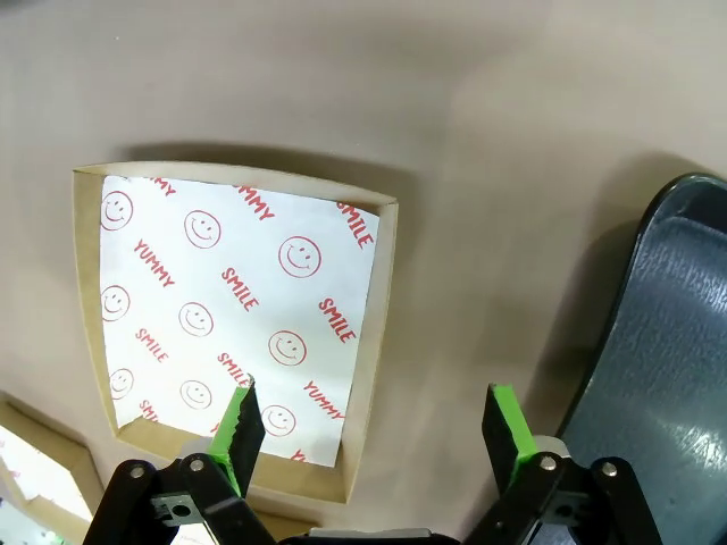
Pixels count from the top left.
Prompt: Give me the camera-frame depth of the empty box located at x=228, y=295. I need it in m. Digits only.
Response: 0.170

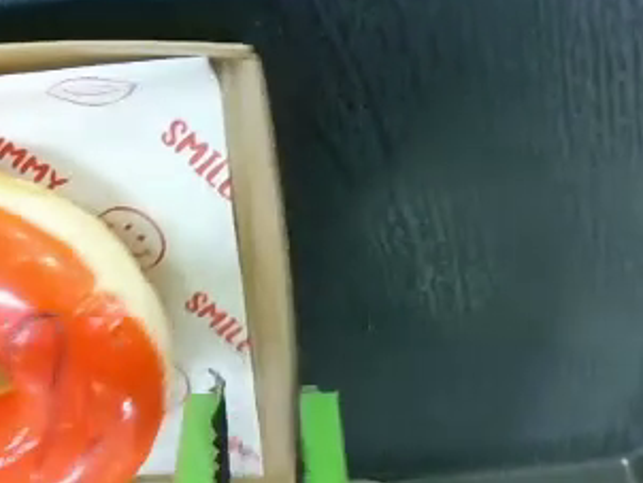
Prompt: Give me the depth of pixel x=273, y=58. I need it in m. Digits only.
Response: 0.162

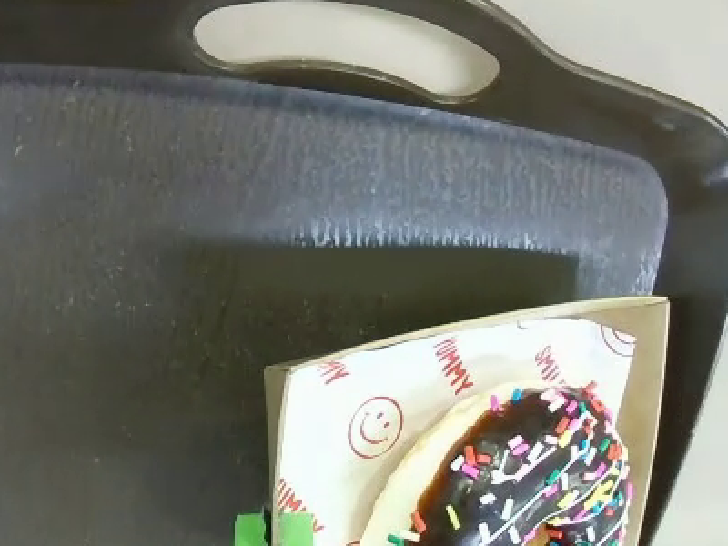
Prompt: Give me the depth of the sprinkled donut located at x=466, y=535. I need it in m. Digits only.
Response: 0.161

